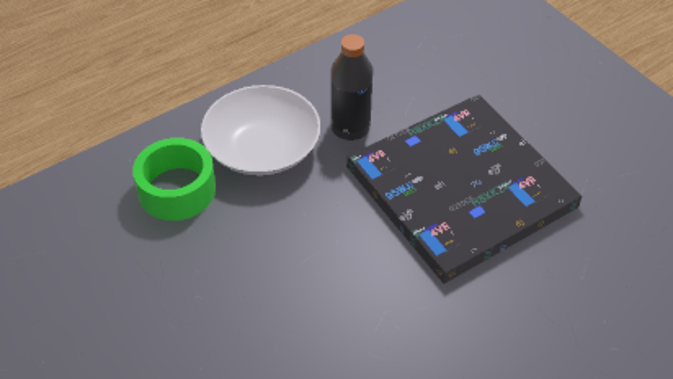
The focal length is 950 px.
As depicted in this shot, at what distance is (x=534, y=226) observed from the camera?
1.215 metres

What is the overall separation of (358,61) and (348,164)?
144mm

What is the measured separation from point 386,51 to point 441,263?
1.359 feet

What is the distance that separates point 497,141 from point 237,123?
362 mm

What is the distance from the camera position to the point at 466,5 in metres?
1.517

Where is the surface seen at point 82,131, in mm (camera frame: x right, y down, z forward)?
(-626, -146, 2403)

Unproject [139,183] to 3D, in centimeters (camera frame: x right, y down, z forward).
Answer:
(-24.5, -0.8, 121.6)

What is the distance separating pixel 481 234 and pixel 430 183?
10.2cm

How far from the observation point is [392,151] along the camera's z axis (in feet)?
4.211

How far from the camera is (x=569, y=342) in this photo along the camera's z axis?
1.127 meters

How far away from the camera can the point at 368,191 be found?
126.6 cm

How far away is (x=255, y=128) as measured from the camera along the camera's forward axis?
4.385 ft

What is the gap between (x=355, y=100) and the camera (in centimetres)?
126.7

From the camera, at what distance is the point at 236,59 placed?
8.437ft
